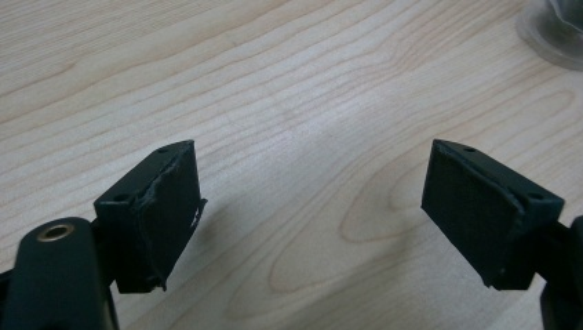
Q1. What's the camera's distance to the spot at pixel x=61, y=159? I need it in cm. Round it.
A1. 12 cm

Q2. Need depth of the spot at pixel x=160, y=267 from the camera. I need it in cm. Round it.
A2. 7 cm

Q3. The spot at pixel x=155, y=268 to the spot at pixel x=290, y=173, how far? I need it in cm. Round it.
A3. 6 cm

Q4. Who's farther from the camera here, the spot at pixel x=290, y=173 or the spot at pixel x=155, y=268?
A4. the spot at pixel x=290, y=173

Q5. What distance separates the spot at pixel x=175, y=177 from the camera? I need it in cm. Round it.
A5. 8 cm

